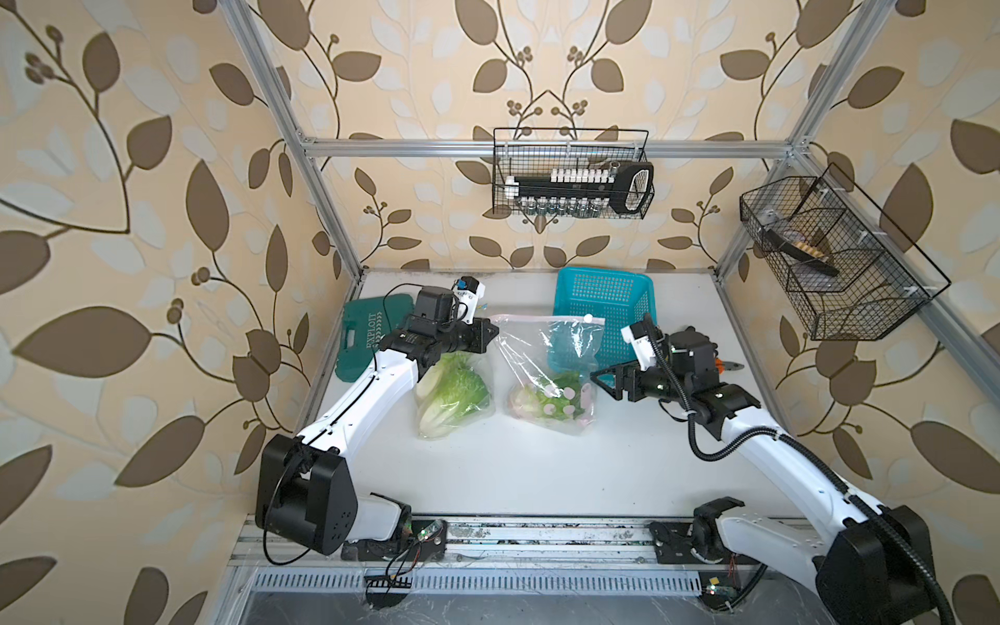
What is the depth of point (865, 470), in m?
0.753
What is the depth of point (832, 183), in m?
0.818
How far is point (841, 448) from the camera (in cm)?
81.8
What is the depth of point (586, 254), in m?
1.215
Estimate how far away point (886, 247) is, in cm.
68.7
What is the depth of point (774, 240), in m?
0.770
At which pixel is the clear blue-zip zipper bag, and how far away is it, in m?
(466, 404), 0.850 m
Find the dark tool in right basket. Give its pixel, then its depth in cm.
(772, 237), 77.3 cm
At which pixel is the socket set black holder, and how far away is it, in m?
(626, 186), 0.849 m
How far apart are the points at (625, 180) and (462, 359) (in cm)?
56.3
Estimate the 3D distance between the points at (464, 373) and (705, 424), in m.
0.492
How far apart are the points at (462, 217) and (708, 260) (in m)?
0.790
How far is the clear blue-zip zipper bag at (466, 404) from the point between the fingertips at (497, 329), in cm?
18.3
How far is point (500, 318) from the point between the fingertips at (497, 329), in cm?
2.6
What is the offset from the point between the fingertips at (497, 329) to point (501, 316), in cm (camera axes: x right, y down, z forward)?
0.8, -2.8, -0.1
